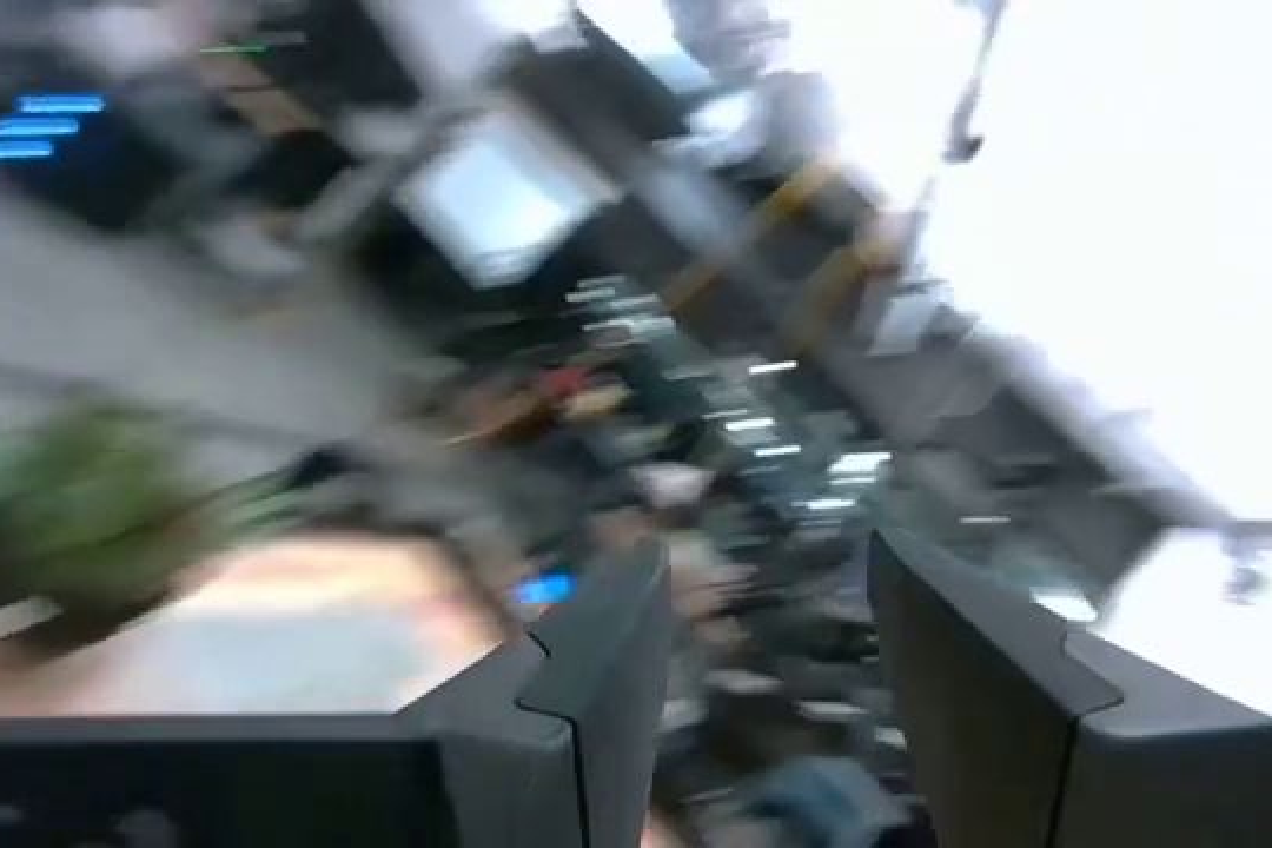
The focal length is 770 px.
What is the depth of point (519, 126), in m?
3.935
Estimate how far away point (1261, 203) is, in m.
2.774
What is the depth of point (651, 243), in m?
3.883
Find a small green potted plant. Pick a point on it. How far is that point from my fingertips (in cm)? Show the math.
Where the fingertips would meet: at (768, 565), depth ≈ 11.0 cm
Small green potted plant: at (74, 519), depth ≈ 29.3 cm
Forward = object depth - fingertip depth = 29.3 - 11.0 = 18.3 cm
Right of the fingertips ≈ -25.2 cm
Down from the fingertips ≈ 1.5 cm
Total distance = √(forward² + right² + down²) = √(18.3² + (-25.2)² + 1.5²) = 31.2 cm
